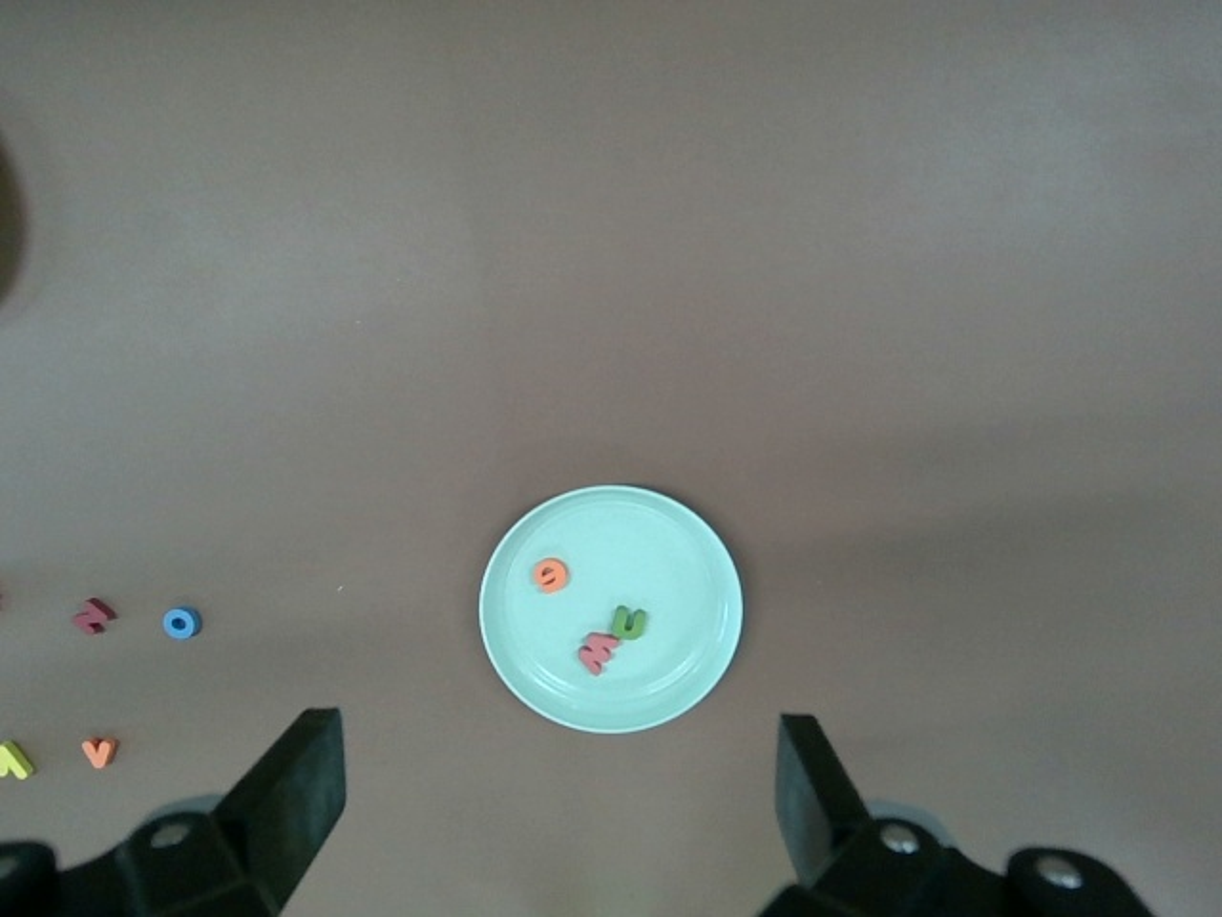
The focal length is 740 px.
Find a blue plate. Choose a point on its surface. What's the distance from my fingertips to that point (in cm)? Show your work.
Where the fingertips would meet: at (566, 730), depth: about 16.4 cm
Blue plate: at (634, 549), depth: about 56.7 cm
Ahead = object depth - fingertip depth = 56.7 - 16.4 = 40.3 cm
Right of the fingertips: about 2.6 cm
Down from the fingertips: about 0.7 cm
Straight-line distance = sqrt(ahead^2 + right^2 + down^2) = sqrt(40.3^2 + 2.6^2 + 0.7^2) = 40.4 cm
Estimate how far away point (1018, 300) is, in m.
0.536
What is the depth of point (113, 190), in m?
0.529
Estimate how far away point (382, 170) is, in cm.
52.4
